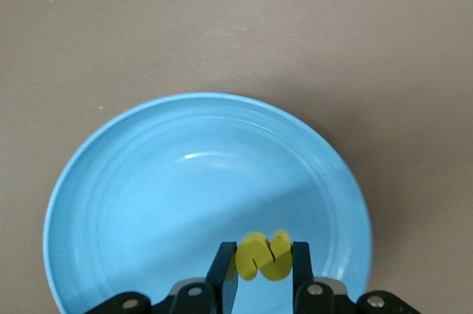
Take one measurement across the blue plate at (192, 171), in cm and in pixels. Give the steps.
True span ≈ 18.5 cm
Opposite edges: (47, 213), (358, 188)
Apparent span = √((358 − 47)² + (213 − 188)²) = 312 px
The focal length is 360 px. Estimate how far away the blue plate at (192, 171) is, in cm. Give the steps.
Depth = focal length × true span ÷ apparent span = 360 × 18.5 ÷ 312 = 21.3 cm
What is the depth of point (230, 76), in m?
0.224
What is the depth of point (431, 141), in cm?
23.5
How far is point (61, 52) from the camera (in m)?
0.218
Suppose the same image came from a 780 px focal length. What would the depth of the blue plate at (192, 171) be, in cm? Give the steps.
Depth = focal length × true span ÷ apparent span = 780 × 18.5 ÷ 312 = 46.2 cm
